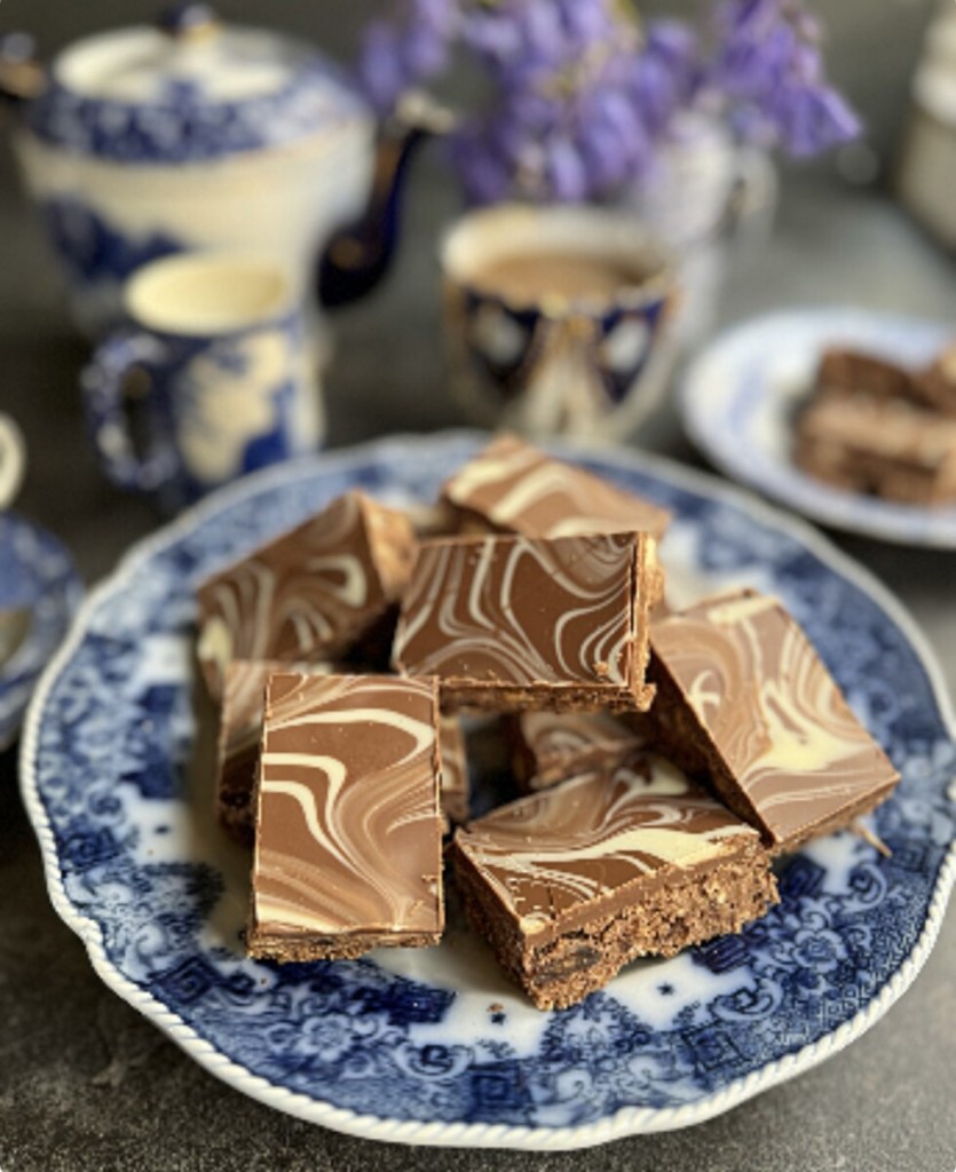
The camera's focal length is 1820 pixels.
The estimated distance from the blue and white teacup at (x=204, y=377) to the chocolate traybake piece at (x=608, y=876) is 23 centimeters.
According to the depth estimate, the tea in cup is 60 centimeters from the camera.
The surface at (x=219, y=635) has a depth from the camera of 52 centimeters.
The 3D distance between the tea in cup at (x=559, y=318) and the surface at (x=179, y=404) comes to 13 centimeters.
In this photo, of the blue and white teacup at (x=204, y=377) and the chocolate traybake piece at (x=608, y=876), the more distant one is the blue and white teacup.
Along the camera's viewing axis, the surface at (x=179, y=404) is 59 centimeters out.
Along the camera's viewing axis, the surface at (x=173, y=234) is 62 centimeters out.
